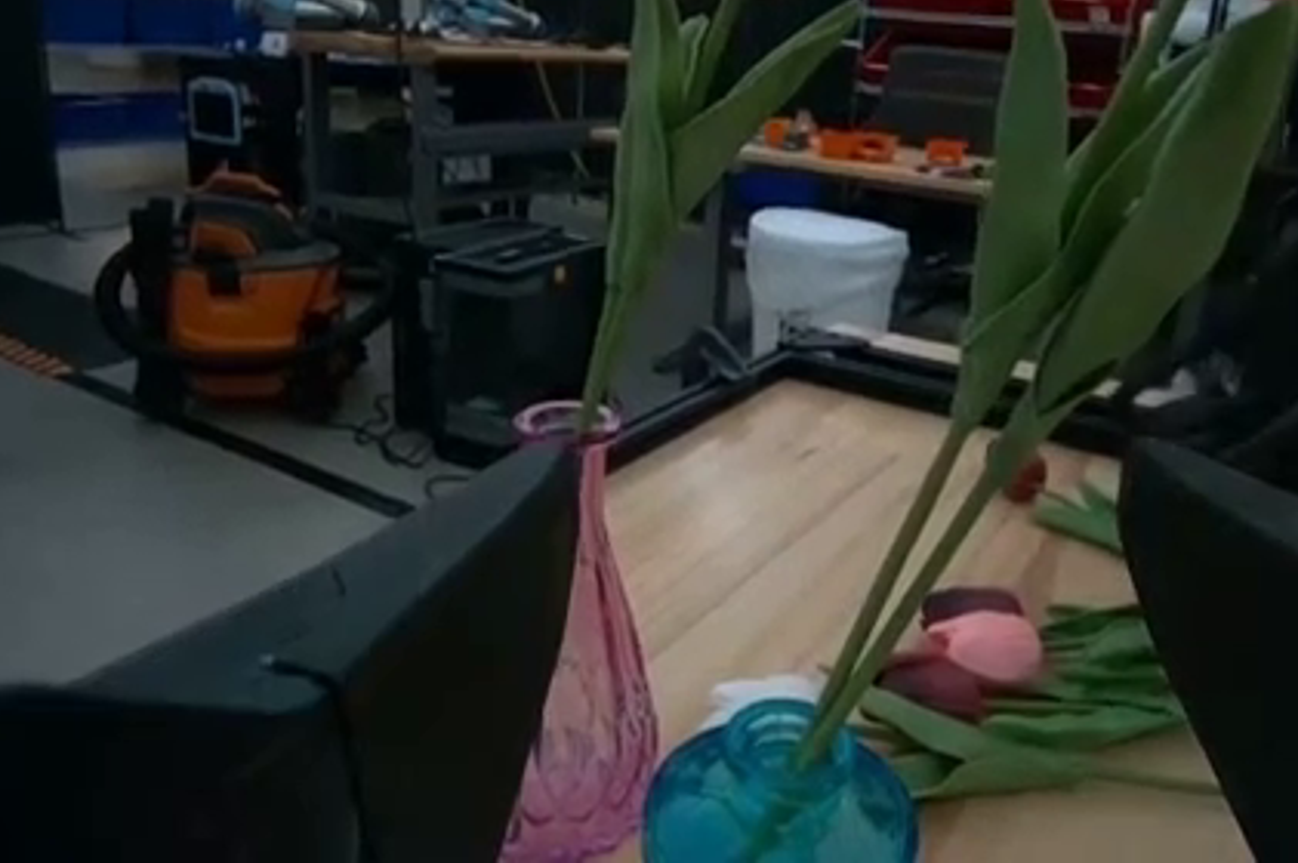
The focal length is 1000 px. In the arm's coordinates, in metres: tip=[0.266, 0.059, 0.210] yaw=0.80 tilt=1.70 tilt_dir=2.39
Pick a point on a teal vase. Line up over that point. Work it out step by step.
Teal vase: pixel (772, 796)
Spot straight below the gripper: below the image
Offset right in the image: about 0.007 m
Offset up in the image: about 0.118 m
Image right, in the arm's axes = (cos(yaw), sin(yaw)) = (cos(0.80), sin(0.80)) = (0.697, 0.717)
Image up, in the arm's axes = (-sin(yaw), cos(yaw)) = (-0.717, 0.697)
Move = offset right * image right + offset up * image up = 0.007 * (0.697, 0.717) + 0.118 * (-0.717, 0.697) = (-0.080, 0.087) m
Goal = tip + move = (0.266, 0.059) + (-0.080, 0.087) = (0.186, 0.146) m
Distance to move = sqrt((-0.080)^2 + 0.087^2) = 0.118 m
Lined up to begin with (within 0.02 m)? 0.118 >= 0.02, so no
